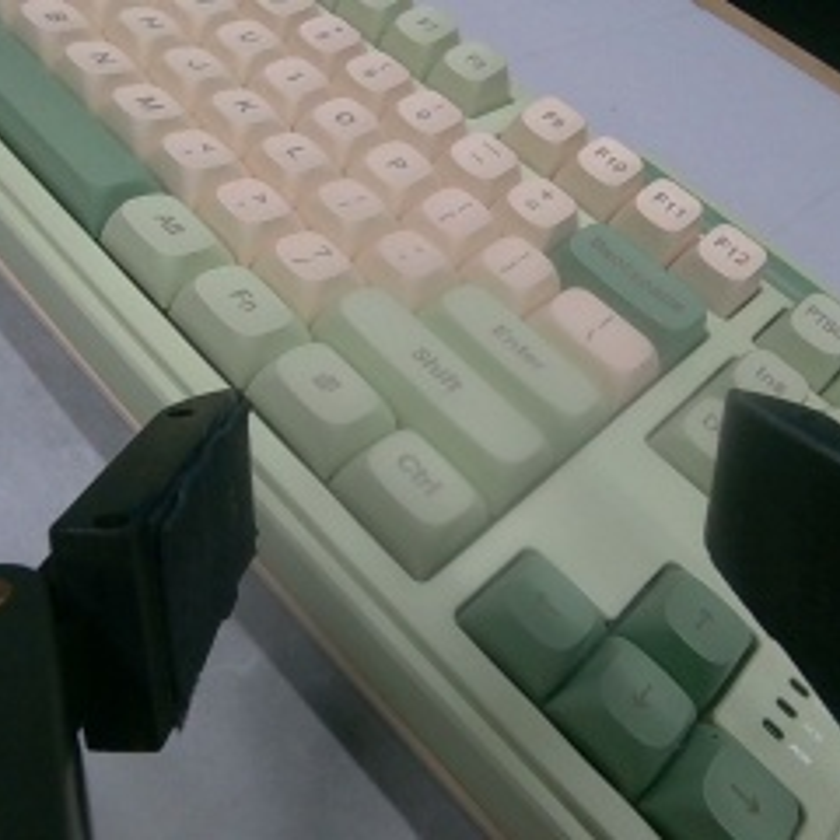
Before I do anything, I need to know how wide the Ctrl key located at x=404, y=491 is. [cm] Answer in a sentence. The true width of the Ctrl key located at x=404, y=491 is 2.1 cm.
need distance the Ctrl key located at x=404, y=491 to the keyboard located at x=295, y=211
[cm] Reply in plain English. Straight-line distance, the Ctrl key located at x=404, y=491 to the keyboard located at x=295, y=211: 7.4 cm.
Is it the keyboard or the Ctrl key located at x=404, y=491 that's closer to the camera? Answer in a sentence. Between the keyboard and the Ctrl key located at x=404, y=491, the one that comes first in depth is the Ctrl key.
